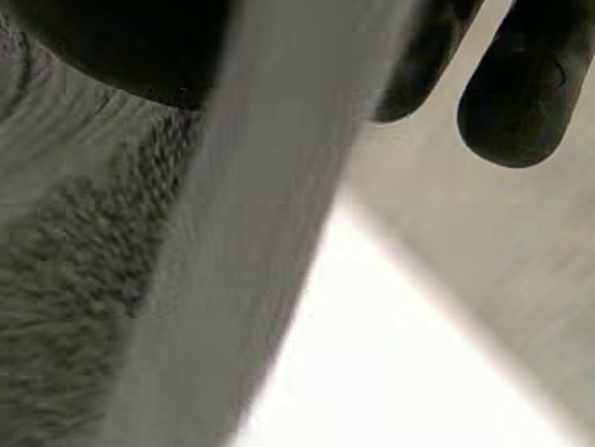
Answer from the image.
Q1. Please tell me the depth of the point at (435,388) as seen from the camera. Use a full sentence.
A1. The picture puts the point at (435,388) at a depth of 21.3 inches.

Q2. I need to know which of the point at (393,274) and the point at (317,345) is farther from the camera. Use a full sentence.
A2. Depth comparison of the point at (393,274) and the point at (317,345): the farther is the point at (393,274).

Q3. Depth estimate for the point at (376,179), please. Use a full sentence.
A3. The distance from the camera to the point at (376,179) comes out to 25.6 inches.

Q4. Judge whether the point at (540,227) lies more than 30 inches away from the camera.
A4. No

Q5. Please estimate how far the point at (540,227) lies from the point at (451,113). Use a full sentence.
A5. The actual distance between the point at (540,227) and the point at (451,113) is close to 4.8 inches.

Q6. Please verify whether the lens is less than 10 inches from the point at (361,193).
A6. No

